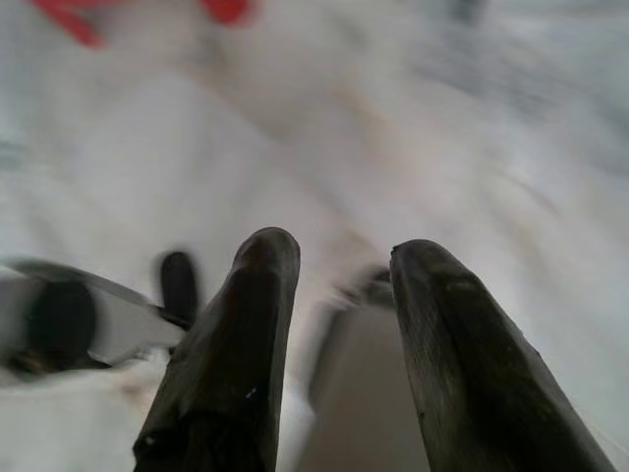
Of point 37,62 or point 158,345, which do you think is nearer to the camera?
point 158,345

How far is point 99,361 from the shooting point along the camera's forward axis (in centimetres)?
33.4

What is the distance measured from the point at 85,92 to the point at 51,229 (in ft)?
0.945

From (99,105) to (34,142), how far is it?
0.516 feet

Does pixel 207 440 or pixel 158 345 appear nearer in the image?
pixel 207 440

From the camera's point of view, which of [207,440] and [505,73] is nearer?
[207,440]

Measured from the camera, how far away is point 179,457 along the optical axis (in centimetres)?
9.7

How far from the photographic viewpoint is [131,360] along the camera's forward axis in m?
0.400

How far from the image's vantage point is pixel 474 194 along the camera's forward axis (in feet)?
1.958

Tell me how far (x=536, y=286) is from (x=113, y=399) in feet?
2.428

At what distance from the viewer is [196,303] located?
0.639m

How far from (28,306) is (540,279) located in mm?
638

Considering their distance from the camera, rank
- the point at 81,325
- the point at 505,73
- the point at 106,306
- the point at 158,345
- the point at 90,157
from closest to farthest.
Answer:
the point at 81,325 < the point at 106,306 < the point at 158,345 < the point at 505,73 < the point at 90,157

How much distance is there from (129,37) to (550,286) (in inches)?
35.68

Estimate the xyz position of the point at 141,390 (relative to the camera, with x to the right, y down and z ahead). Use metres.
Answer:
(-0.305, 0.270, 0.677)

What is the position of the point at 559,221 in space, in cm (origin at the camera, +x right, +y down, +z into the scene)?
(36.6, -2.1, 58.2)

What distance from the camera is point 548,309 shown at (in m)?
0.585

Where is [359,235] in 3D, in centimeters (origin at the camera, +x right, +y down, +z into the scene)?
(6.8, 0.0, 61.5)

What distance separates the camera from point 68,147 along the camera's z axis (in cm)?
78.9

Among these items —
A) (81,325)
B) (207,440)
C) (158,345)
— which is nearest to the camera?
(207,440)

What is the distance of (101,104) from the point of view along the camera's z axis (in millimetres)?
790

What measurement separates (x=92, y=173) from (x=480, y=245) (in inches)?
28.86

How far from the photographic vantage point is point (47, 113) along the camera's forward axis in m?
0.801
